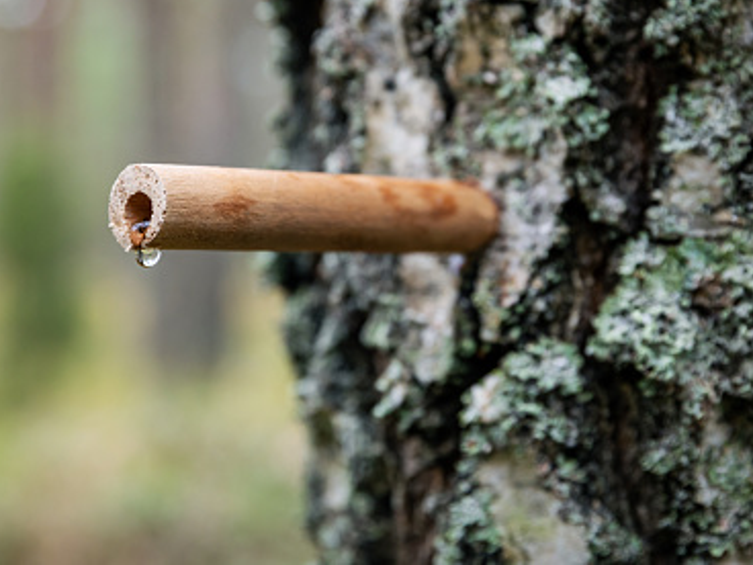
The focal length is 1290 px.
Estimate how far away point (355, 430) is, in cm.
35.3
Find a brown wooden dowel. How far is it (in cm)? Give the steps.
Position in the image: (297, 209)
Opposite edges: (109, 205), (494, 218)
Size in the image = √((494 − 109)² + (218 − 205)²) = 385 px
Actual size ≈ 8.2 cm
Distance = focal length × actual size ÷ size in the image = 1290 × 8.2 ÷ 385 = 27.5 cm
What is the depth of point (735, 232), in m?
0.294
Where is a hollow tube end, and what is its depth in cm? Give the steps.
Position in the image: (136, 207)
Opposite edges: (129, 250), (142, 166)
Size in the image = √((142 − 129)² + (250 − 166)²) = 85 px
Actual size ≈ 1.8 cm
Distance = focal length × actual size ÷ size in the image = 1290 × 1.8 ÷ 85 = 27.3 cm
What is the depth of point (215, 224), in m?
0.263
